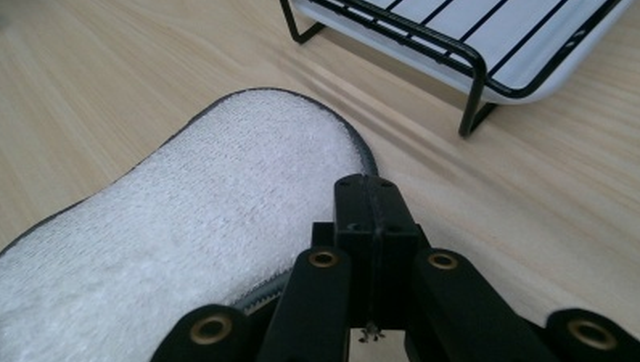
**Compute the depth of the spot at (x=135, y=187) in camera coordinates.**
Looks like 14 cm.

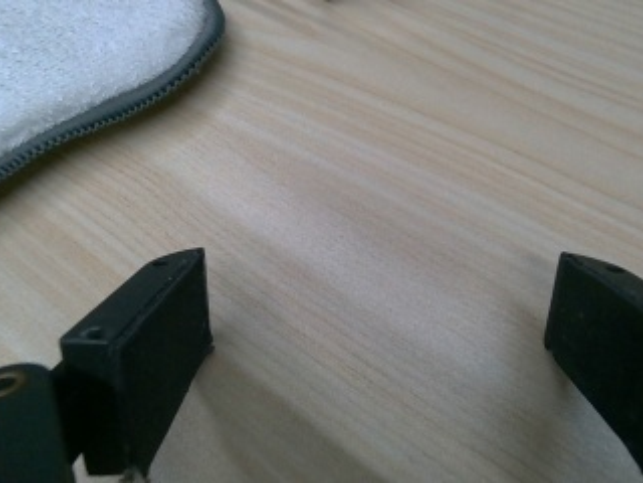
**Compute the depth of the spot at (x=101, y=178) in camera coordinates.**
Looks like 13 cm.

